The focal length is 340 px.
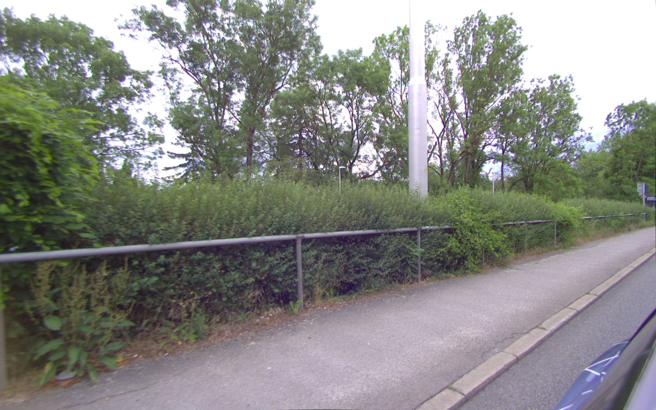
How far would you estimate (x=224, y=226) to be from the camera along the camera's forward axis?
3.79 metres

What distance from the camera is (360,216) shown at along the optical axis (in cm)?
499

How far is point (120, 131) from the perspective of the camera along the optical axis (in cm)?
3424

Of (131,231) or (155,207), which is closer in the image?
(131,231)

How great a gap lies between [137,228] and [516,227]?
8.34m

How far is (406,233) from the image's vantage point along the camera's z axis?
5656 mm

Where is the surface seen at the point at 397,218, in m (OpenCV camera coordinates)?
(1.18, 0.27, 5.43)

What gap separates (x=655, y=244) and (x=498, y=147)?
96.0 feet

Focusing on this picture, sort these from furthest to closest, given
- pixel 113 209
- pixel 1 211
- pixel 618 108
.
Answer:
pixel 618 108, pixel 113 209, pixel 1 211

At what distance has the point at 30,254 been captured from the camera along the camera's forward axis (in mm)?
2526

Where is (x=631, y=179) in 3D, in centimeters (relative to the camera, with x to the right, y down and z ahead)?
(3720, -246, 4091)

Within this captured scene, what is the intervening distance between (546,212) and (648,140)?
4374 cm

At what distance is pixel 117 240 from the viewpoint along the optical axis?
303cm

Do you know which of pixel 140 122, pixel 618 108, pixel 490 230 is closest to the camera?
pixel 490 230

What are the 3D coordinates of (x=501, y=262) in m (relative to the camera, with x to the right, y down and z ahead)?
(4.00, 1.33, 7.62)

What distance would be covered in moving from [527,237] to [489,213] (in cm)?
217

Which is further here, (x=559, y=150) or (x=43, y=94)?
(x=559, y=150)

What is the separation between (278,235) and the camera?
13.0 ft

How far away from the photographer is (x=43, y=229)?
2.78 m

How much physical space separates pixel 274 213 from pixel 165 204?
1.25 meters

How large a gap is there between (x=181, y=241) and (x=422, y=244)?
4.07m

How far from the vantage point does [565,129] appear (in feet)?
128

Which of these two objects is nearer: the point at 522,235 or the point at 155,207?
the point at 155,207
